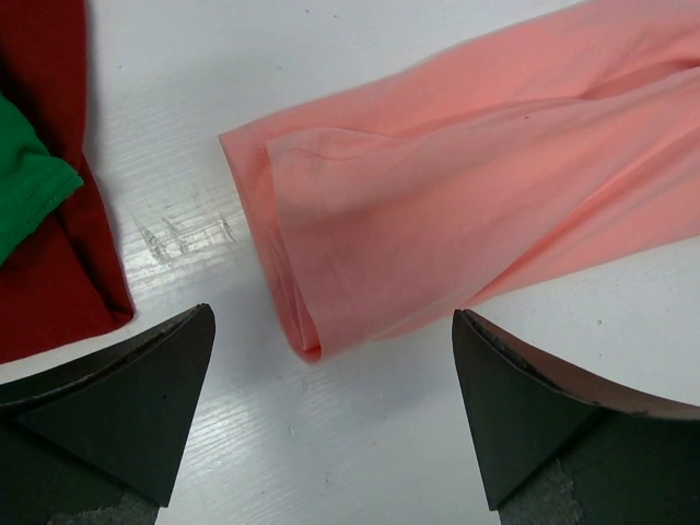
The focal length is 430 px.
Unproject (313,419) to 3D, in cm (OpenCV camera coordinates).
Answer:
(-2.0, 9.0, 24.9)

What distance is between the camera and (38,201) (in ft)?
0.576

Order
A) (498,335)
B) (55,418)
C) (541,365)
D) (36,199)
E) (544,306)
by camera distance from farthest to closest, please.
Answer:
1. (544,306)
2. (36,199)
3. (498,335)
4. (541,365)
5. (55,418)

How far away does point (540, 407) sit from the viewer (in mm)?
82

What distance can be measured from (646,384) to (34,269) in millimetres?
377

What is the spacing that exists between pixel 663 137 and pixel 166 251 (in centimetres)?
30.6

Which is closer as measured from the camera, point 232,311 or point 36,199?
point 36,199

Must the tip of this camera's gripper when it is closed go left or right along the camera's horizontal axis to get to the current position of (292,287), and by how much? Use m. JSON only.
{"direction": "left", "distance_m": 0.024}

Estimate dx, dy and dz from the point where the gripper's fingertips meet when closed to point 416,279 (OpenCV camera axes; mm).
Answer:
(42, -10, 81)

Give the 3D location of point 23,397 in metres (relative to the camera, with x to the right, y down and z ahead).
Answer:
(-0.054, 0.022, 0.070)

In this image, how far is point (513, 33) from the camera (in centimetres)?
25.7

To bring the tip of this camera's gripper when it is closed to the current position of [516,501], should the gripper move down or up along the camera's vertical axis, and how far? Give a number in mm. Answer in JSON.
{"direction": "down", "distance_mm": 34}

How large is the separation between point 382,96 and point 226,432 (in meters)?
0.208

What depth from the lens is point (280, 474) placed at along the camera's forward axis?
0.810 ft

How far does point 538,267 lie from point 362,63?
0.515 feet

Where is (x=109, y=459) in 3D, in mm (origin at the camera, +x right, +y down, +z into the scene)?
(-48, 39, 86)

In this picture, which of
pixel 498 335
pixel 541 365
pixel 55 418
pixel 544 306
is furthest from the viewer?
pixel 544 306

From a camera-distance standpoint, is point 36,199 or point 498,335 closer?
point 498,335

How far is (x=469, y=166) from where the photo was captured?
23.7 cm

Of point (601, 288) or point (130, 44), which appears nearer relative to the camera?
point (130, 44)

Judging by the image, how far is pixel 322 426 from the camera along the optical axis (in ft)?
0.822

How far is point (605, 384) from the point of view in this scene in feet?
0.274

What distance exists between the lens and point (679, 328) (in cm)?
30.1

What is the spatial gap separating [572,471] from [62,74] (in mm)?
250

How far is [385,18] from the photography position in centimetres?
24.6

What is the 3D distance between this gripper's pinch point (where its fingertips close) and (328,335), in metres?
0.054

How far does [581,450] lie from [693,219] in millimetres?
296
